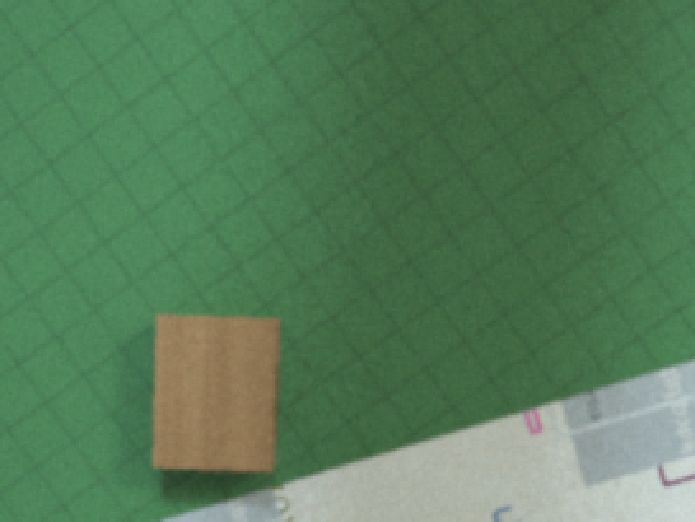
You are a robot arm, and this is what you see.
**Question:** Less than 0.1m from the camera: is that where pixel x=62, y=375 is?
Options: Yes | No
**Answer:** No

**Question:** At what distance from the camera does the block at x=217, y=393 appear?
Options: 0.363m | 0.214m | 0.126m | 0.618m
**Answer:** 0.214m

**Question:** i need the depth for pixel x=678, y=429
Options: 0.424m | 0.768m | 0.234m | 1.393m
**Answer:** 0.234m

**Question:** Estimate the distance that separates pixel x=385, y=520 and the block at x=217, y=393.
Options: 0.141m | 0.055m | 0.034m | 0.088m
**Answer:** 0.055m

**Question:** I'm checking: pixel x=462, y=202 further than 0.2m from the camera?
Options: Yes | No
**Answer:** Yes

